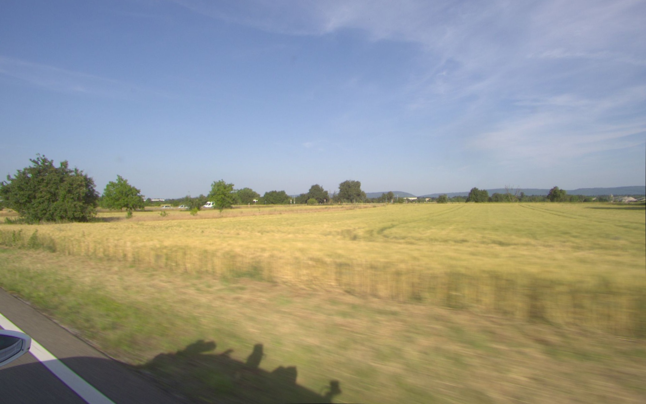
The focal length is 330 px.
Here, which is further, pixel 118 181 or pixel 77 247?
pixel 118 181

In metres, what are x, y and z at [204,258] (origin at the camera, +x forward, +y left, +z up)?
(8.50, 3.07, -1.24)

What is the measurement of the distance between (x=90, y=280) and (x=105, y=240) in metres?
4.82

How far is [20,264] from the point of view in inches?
355

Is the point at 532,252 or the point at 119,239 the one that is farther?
the point at 119,239

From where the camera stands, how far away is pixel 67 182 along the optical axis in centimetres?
2713

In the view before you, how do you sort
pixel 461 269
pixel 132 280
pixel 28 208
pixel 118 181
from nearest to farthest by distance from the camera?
pixel 461 269 < pixel 132 280 < pixel 28 208 < pixel 118 181

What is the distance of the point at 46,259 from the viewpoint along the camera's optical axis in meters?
10.7

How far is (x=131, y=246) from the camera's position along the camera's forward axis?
1010cm

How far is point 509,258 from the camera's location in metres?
8.30

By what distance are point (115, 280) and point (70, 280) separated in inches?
35.5

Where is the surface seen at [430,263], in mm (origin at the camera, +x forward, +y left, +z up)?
(6254, -2028, -1009)

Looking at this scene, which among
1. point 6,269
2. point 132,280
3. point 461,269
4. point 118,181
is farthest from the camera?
point 118,181

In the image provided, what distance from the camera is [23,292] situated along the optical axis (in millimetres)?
6056

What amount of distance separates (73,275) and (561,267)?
34.2 feet

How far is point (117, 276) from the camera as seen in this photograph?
7.67m

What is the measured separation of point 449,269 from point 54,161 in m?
33.5

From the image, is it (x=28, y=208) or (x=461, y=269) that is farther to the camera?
(x=28, y=208)

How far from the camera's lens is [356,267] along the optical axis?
6.55 metres

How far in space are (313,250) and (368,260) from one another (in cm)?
161

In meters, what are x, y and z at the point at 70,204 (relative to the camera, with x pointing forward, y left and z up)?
(26.89, 20.58, 0.32)

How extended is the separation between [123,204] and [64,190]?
155 ft

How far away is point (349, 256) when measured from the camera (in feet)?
22.7
